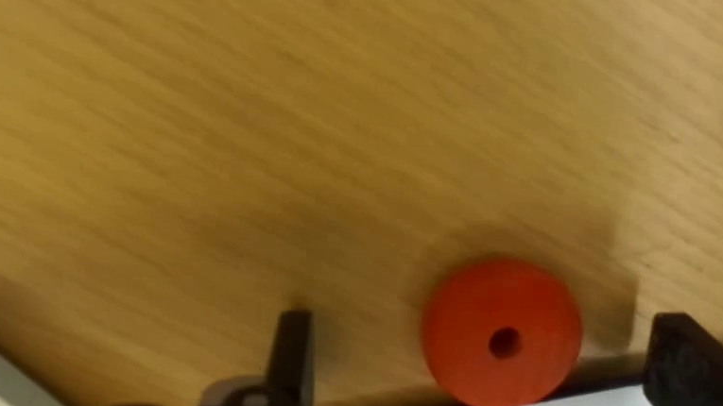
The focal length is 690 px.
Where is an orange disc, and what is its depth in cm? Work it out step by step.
Location: (500, 315)
Endpoints: (424, 352), (578, 314)
Apparent span = sqrt((578 - 424)**2 + (352 - 314)**2) = 159 px
Actual span ~ 3.6 cm
Distance = focal length * actual span / apparent span = 690 * 3.6 / 159 = 15.6 cm
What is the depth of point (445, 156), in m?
0.15
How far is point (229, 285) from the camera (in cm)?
15.7
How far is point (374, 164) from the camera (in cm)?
15.1
